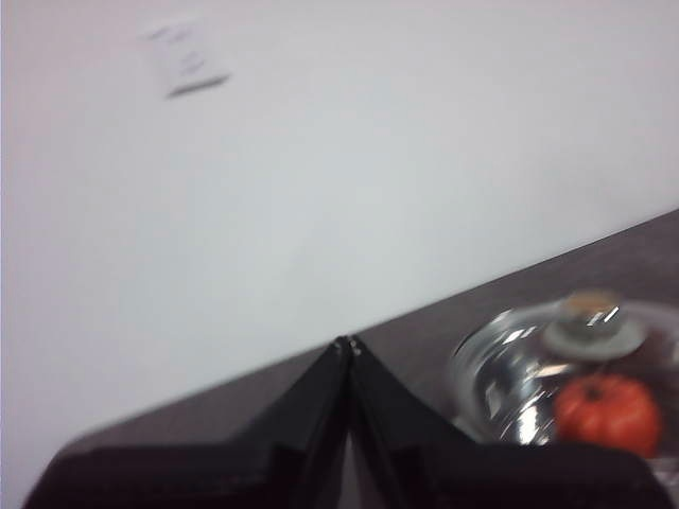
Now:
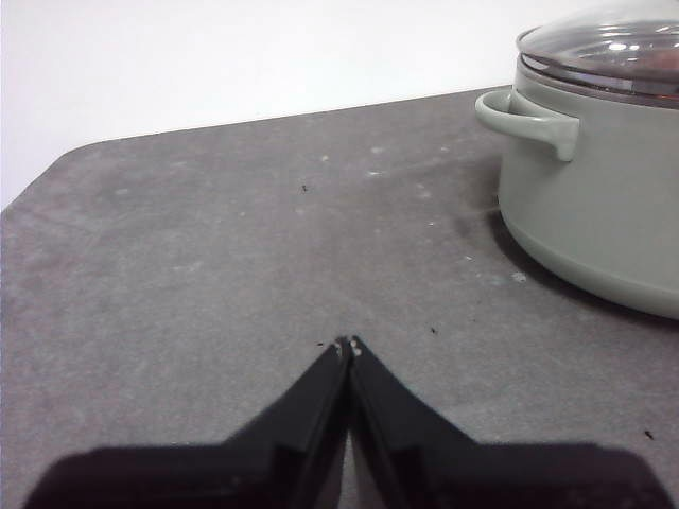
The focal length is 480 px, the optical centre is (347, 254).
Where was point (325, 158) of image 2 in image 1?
hidden
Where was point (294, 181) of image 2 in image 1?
hidden
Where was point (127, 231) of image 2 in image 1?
out of view
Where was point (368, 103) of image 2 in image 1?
[329, 340]
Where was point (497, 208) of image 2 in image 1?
hidden
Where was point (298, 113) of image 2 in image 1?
[270, 366]
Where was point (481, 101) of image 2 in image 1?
hidden
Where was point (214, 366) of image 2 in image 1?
out of view
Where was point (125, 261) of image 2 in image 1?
out of view
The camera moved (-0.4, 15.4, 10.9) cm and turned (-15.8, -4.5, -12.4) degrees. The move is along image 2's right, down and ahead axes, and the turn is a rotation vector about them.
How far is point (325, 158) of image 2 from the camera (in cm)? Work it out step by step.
Same point in image 1: hidden, so can't triangulate
Estimated depth ≈ 58.3 cm
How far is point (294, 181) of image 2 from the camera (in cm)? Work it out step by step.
Same point in image 1: hidden, so can't triangulate
Estimated depth ≈ 53.1 cm
